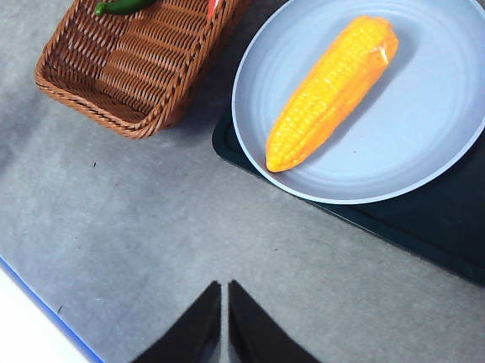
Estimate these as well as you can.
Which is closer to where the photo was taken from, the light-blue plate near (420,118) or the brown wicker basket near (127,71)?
The light-blue plate
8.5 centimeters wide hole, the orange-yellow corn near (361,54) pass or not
Yes
